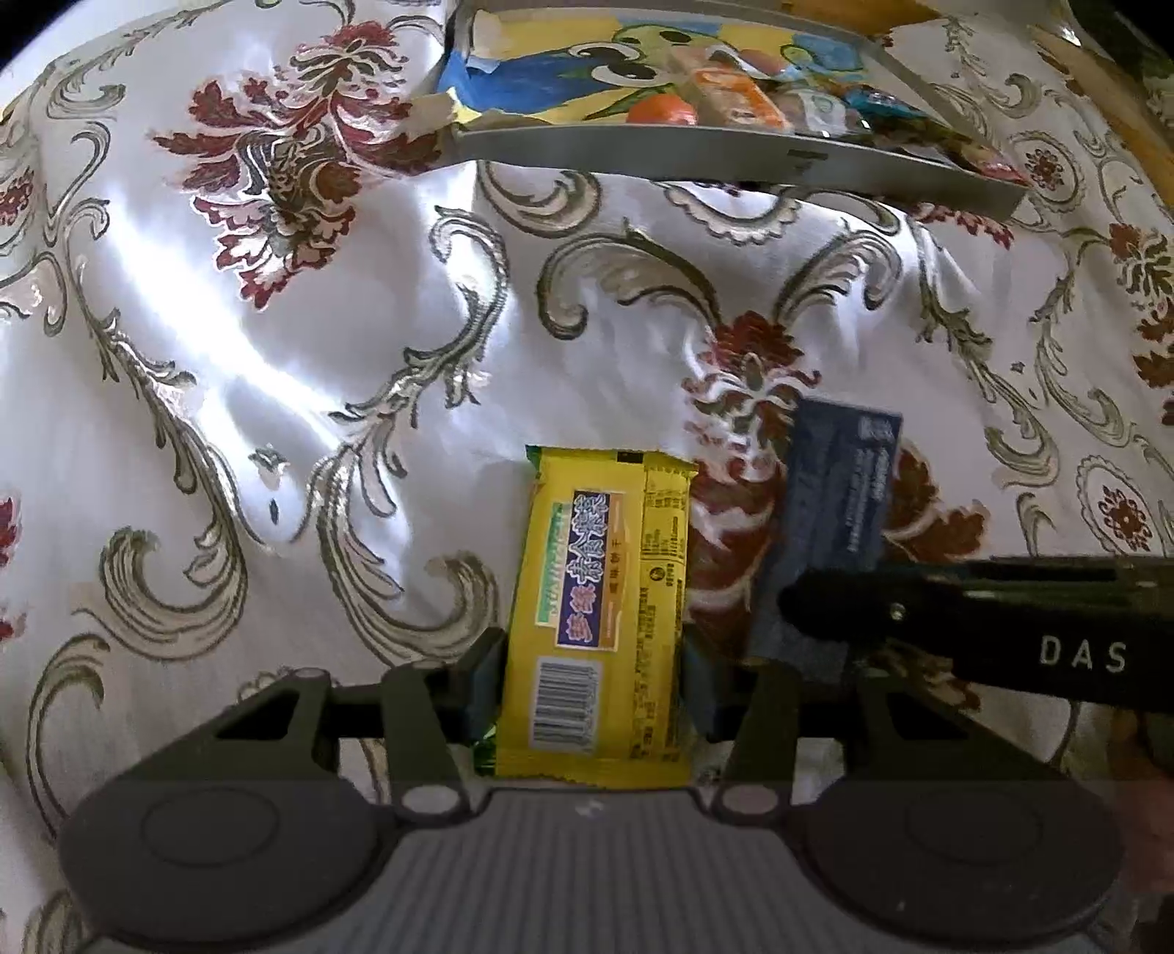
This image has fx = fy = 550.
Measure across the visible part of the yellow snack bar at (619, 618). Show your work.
True size ≈ 4.5 cm
Edge pixels: (512, 615), (681, 621)
Size in pixels = sqrt((681 - 512)^2 + (621 - 615)^2) = 169 px
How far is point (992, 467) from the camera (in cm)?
21.0
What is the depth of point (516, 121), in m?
0.18
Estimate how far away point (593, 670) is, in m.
0.13
